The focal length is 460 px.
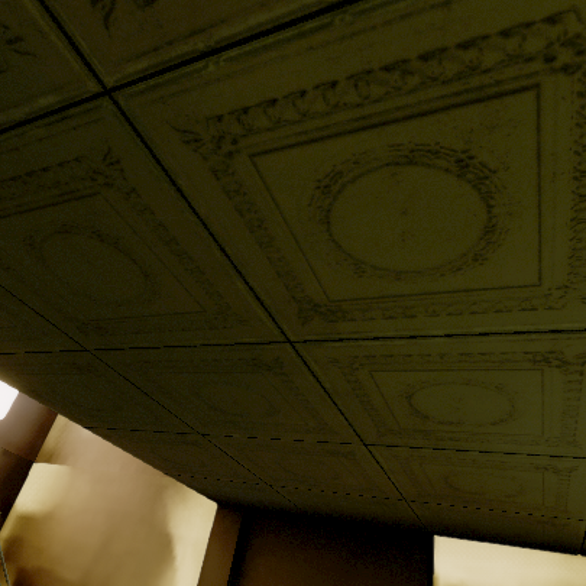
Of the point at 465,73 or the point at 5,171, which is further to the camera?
the point at 5,171

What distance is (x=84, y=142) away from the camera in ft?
3.45

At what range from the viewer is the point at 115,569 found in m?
4.60

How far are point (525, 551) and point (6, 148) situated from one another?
4084 mm

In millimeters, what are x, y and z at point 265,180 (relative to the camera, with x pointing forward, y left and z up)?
(1053, 66, 260)

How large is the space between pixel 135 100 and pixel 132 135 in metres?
0.09

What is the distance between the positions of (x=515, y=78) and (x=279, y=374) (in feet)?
4.47

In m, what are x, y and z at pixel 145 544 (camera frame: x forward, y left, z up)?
(4.64, 1.49, -2.52)

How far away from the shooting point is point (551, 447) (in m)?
1.97

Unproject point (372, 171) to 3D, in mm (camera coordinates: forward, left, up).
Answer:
(983, -166, 258)

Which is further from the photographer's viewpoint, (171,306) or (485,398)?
(485,398)

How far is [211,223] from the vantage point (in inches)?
47.5

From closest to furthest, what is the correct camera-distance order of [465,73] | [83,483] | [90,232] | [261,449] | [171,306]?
[465,73], [90,232], [171,306], [261,449], [83,483]

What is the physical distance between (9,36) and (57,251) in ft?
2.34

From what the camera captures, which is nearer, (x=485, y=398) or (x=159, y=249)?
(x=159, y=249)

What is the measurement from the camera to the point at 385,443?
2.30 metres

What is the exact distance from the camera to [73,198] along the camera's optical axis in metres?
1.22

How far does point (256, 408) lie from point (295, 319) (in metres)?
0.89

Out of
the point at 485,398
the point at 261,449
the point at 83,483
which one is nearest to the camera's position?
the point at 485,398

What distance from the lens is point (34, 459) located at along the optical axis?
5.86 meters

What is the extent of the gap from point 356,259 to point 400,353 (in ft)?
1.63

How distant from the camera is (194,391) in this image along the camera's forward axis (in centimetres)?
221

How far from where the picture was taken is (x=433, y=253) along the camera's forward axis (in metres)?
1.16
